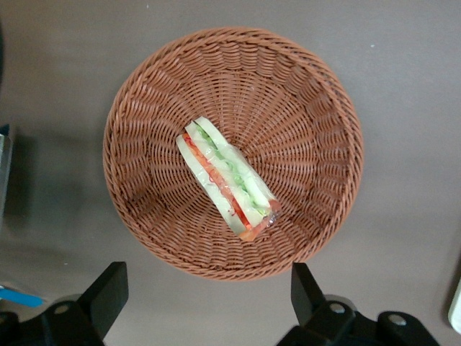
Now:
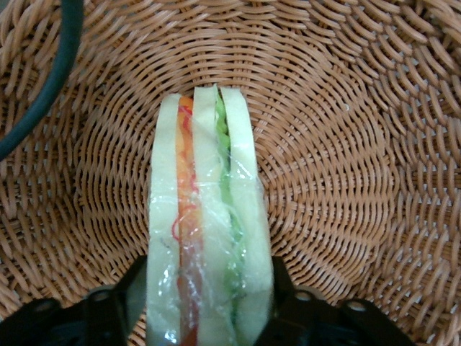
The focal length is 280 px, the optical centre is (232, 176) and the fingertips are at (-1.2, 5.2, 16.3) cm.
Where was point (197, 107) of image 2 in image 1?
[190, 134]
